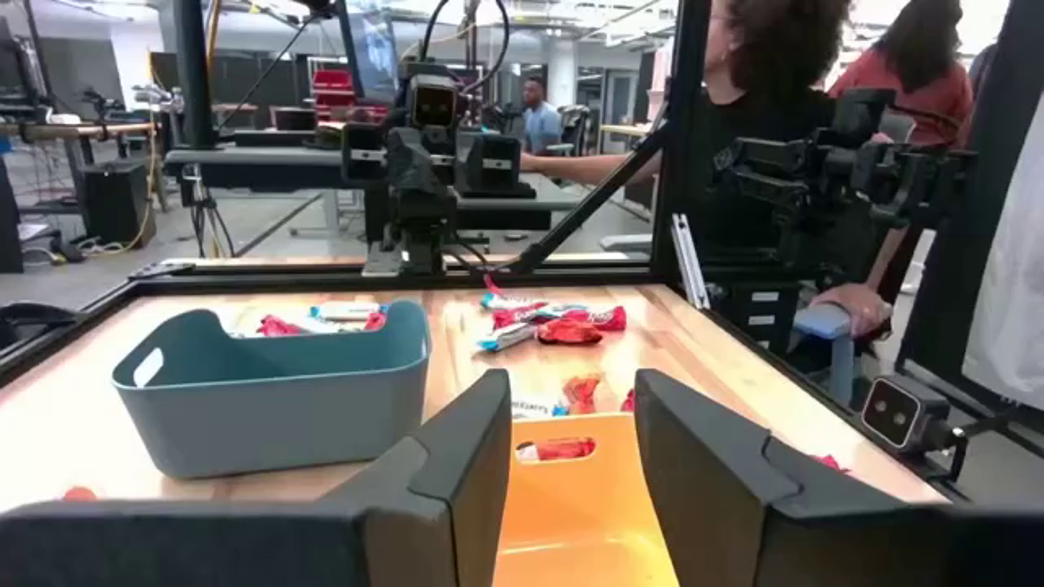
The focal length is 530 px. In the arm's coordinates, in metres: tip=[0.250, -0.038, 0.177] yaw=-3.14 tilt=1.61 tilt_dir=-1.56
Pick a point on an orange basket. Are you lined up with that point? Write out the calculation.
Orange basket: pixel (581, 537)
Spot straight below the gripper: below the image
Error right in the image ~ 0.028 m
Error up in the image ~ 0.156 m
Image right, in the arm's axes = (cos(yaw), sin(yaw)) = (cos(-3.14), sin(-3.14)) = (-1.000, -0.002)
Image up, in the arm's axes = (-sin(yaw), cos(yaw)) = (0.002, -1.000)
Move = error right * image right + error up * image up = 0.028 * (-1.000, -0.002) + 0.156 * (0.002, -1.000) = (-0.028, -0.156) m
New position = tip + move = (0.250, -0.038) + (-0.028, -0.156) = (0.222, -0.194) m
Length of the move = sqrt((-0.028)**2 + (-0.156)**2) = 0.158 m
Lined up (within 0.02 m)? 0.158 >= 0.02, so no
